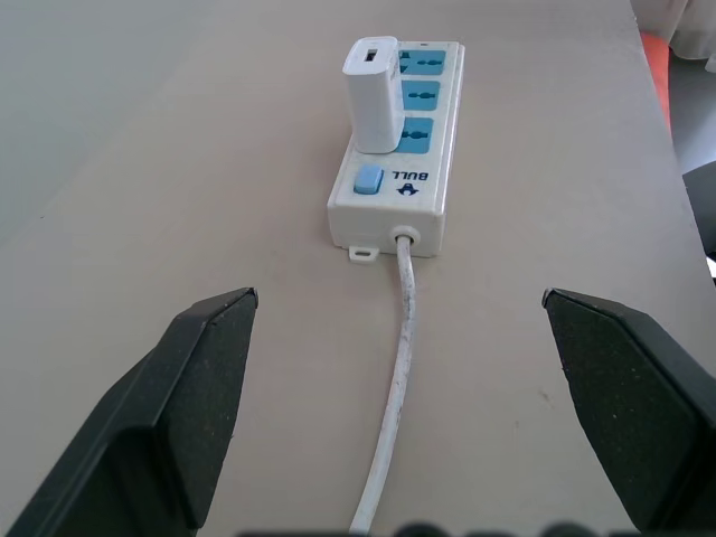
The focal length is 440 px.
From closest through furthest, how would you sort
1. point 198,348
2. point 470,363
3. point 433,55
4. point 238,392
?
point 198,348 < point 238,392 < point 470,363 < point 433,55

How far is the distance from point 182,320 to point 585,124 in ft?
0.986

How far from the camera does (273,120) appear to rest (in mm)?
322

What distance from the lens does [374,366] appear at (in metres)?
0.194

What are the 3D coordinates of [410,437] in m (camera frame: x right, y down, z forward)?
(0.021, 0.066, 0.173)

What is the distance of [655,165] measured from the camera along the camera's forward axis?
0.855 ft

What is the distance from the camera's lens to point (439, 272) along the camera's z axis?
227 mm

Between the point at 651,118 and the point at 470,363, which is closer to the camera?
the point at 470,363

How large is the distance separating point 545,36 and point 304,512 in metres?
0.392

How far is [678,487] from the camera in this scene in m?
0.062

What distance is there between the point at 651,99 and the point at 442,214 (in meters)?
0.209

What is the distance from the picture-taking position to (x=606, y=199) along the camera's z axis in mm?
250

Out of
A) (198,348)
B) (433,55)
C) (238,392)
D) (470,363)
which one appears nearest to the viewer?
(198,348)

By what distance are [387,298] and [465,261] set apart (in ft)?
0.156

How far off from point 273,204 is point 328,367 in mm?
116

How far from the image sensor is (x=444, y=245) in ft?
0.778

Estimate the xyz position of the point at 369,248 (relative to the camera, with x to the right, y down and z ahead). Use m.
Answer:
(0.007, -0.011, 0.231)

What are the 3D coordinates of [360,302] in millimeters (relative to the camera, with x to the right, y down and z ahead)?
(2, 16, 218)

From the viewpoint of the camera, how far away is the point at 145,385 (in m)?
0.063

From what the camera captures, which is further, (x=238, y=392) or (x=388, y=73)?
(x=388, y=73)

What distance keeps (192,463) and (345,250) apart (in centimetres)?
17.8

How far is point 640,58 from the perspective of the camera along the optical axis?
33.1 cm
